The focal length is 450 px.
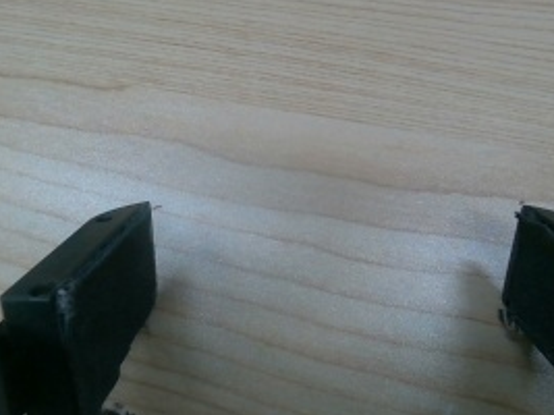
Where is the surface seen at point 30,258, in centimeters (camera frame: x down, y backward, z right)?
(1.2, -10.6, -5.8)

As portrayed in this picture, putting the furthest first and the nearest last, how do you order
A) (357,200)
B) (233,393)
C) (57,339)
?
(357,200) > (233,393) > (57,339)

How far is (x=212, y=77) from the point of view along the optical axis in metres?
0.132

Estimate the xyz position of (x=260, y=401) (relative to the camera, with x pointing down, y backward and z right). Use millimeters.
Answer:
(39, -91, -3)

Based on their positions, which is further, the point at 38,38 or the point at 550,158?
the point at 38,38

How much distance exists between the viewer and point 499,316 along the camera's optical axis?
98mm

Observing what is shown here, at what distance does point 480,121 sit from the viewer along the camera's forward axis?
4.87 inches

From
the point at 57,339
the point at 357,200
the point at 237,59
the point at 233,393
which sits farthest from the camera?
the point at 237,59

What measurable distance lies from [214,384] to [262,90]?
80 millimetres

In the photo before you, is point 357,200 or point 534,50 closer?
point 357,200

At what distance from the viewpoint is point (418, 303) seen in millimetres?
100

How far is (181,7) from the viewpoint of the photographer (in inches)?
5.79

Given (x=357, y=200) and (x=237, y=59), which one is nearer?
(x=357, y=200)

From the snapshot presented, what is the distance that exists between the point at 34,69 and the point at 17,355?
4.07 inches

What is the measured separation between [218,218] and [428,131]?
61 mm

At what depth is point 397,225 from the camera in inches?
4.29

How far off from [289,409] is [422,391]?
27 millimetres

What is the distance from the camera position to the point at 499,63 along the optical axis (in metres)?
0.134

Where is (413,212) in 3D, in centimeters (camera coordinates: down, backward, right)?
(0.1, -11.1, 3.4)

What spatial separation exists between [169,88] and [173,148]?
2.1 centimetres

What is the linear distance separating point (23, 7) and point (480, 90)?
14.6cm

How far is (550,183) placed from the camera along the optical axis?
0.374 feet

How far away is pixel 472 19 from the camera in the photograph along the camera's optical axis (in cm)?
14.3
